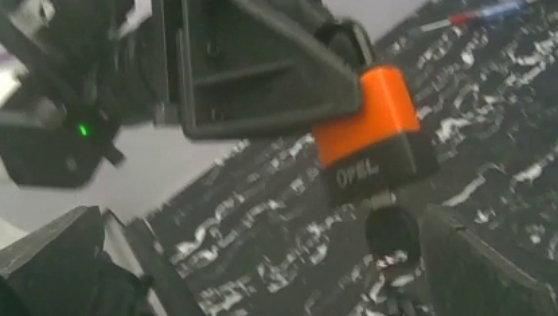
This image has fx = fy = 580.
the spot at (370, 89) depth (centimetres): 21
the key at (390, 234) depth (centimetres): 21
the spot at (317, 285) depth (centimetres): 61
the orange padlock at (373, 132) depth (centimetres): 21
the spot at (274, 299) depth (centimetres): 62
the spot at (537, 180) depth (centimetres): 58
